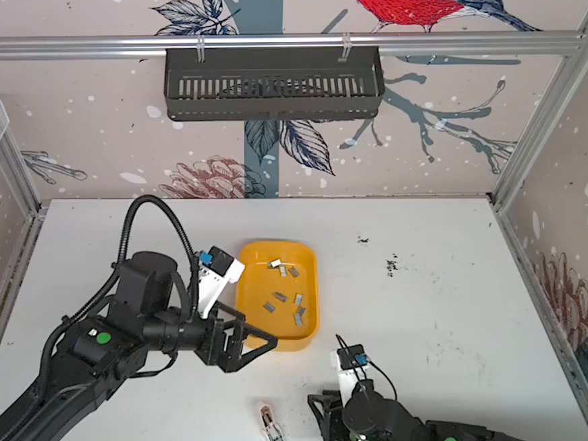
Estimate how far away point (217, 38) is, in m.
0.956
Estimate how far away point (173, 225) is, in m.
0.653
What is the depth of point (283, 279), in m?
1.083
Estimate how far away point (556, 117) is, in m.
1.052
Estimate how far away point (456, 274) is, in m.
1.092
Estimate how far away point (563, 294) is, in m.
1.031
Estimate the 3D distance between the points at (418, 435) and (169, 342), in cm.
32.7
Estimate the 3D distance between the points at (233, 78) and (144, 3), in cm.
21.2
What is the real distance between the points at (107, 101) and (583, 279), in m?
1.044
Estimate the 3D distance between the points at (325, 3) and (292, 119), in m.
0.259
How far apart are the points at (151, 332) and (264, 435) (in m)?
0.356
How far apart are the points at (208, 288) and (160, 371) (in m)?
0.125
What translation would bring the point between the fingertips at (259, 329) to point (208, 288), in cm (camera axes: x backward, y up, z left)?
6.2, 6.6, 7.0
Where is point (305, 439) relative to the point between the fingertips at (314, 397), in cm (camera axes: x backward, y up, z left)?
-6.7, -9.5, 0.7
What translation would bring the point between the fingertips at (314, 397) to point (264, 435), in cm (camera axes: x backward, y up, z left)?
-5.4, -8.2, 7.8
